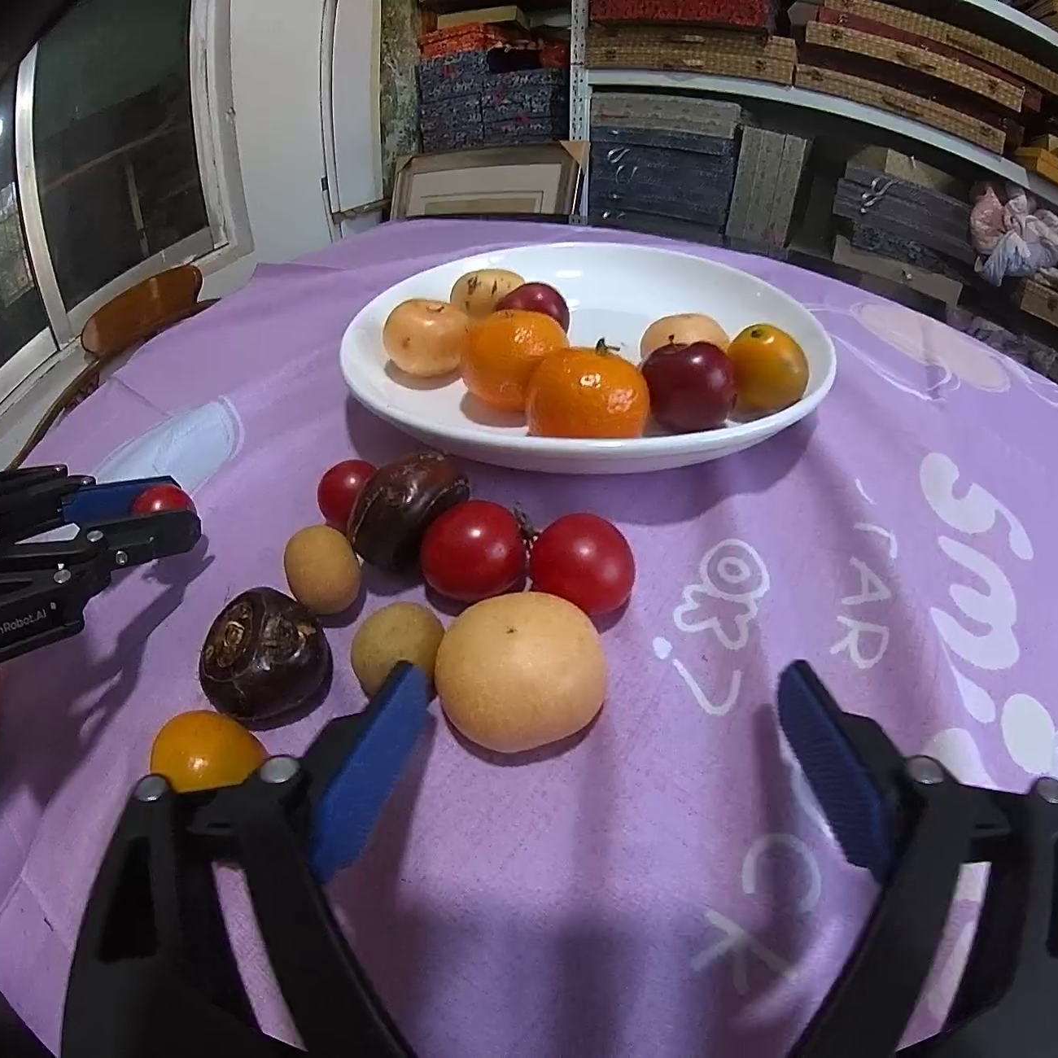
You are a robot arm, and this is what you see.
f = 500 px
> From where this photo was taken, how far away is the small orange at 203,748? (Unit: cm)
Roughly 8.4cm from the viewpoint.
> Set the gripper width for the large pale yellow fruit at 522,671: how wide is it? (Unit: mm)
About 42mm, judging by the image.
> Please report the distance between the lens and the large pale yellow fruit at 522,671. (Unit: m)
About 0.110m.
